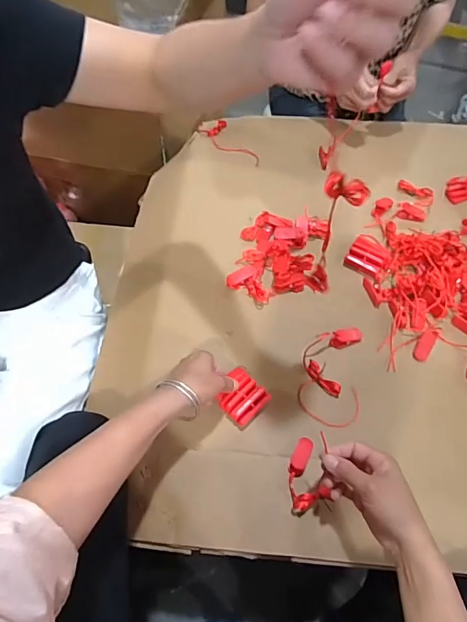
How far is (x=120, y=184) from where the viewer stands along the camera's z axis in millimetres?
1033

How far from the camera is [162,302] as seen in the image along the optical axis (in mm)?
697

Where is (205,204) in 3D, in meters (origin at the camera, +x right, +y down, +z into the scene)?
(-0.050, -0.186, 0.782)

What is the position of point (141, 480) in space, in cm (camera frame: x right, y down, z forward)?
(-12.0, 22.1, 55.3)

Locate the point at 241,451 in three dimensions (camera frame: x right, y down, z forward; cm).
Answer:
(1.0, 18.8, 56.5)

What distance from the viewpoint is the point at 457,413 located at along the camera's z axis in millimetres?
617

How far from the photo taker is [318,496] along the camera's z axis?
52.0 cm

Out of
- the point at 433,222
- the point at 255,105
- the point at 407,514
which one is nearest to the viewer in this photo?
the point at 407,514

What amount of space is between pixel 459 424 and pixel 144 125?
840 millimetres

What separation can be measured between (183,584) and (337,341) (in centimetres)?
60.2

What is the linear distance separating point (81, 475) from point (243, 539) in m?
0.244

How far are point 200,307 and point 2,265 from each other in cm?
29.1

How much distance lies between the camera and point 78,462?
0.386 m

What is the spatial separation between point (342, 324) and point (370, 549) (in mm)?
321

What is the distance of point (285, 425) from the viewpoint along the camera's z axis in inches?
22.80

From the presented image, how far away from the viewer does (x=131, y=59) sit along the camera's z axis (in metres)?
0.470

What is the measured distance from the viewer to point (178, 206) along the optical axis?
0.794 metres

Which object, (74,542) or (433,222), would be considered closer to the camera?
(74,542)

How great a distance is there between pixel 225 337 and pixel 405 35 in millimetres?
736

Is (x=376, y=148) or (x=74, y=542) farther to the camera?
(x=376, y=148)

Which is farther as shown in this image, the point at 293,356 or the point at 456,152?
the point at 456,152

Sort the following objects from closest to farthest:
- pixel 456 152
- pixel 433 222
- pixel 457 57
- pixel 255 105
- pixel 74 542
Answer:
pixel 74 542
pixel 433 222
pixel 456 152
pixel 255 105
pixel 457 57

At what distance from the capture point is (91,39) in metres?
0.456
